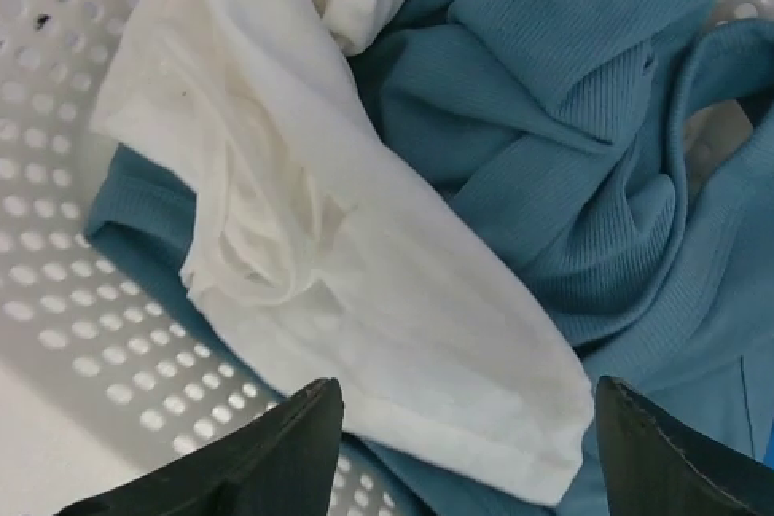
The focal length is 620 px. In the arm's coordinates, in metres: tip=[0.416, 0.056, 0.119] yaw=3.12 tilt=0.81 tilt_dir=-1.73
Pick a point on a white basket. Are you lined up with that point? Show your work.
White basket: pixel (77, 389)
Where the gripper would land if lowered straight down: (452, 374)
Offset right in the image ≈ -0.100 m
Offset up in the image ≈ -0.001 m
Image right, in the arm's axes = (cos(yaw), sin(yaw)) = (cos(3.12), sin(3.12)) = (-1.000, 0.022)
Image up, in the arm's axes = (-sin(yaw), cos(yaw)) = (-0.022, -1.000)
Move = offset right × image right + offset up × image up = -0.100 × (-1.000, 0.022) + (-0.001) × (-0.022, -1.000) = (0.100, -0.001) m
New position = tip + move = (0.416, 0.056) + (0.100, -0.001) = (0.516, 0.055) m
Length of the move = √(0.100² + (-0.001)²) = 0.100 m
Lined up (within 0.02 m)? 0.100 ≥ 0.02, so no
